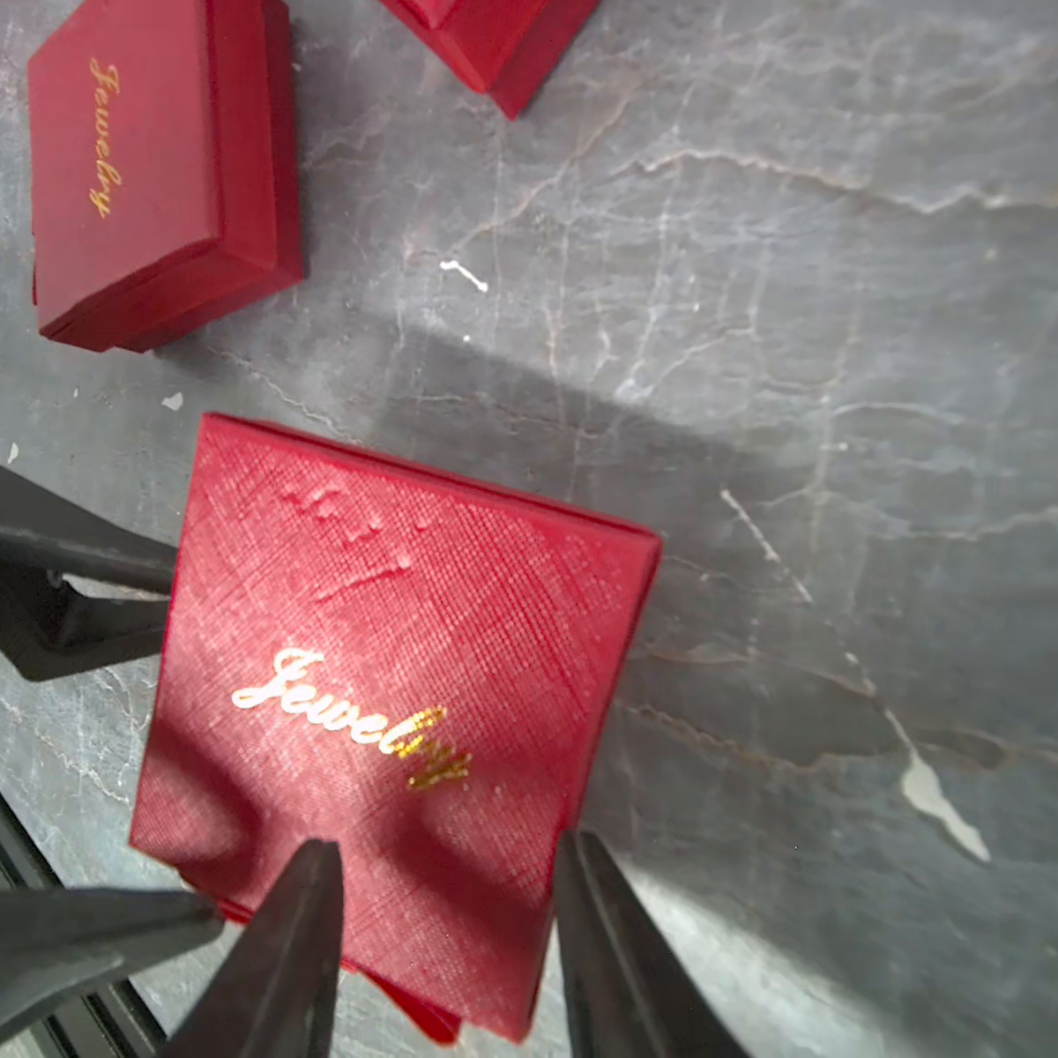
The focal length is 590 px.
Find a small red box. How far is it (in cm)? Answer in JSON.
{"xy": [406, 611], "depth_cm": 10.0}
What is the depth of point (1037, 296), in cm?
9.2
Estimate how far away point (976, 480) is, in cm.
9.5
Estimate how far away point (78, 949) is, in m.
0.09
